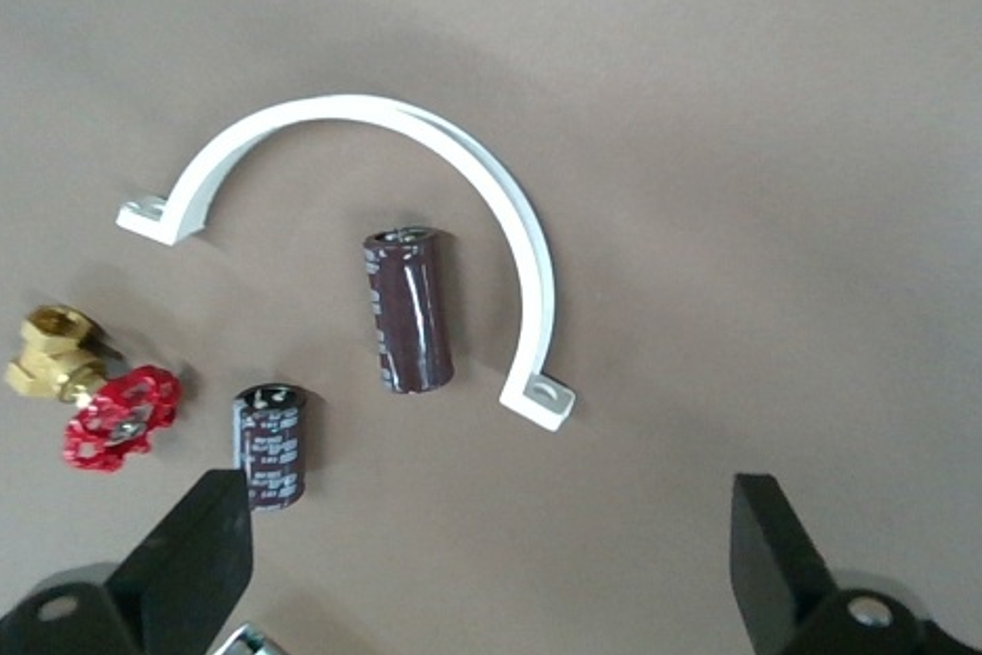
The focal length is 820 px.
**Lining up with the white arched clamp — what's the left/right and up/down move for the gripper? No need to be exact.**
Move 2 inches left and 3 inches up to align with the white arched clamp.

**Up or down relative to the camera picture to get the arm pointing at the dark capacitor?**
The gripper should go up.

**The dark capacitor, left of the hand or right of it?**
Left.

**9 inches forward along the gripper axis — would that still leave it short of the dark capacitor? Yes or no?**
No

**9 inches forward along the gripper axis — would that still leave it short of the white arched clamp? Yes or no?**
No

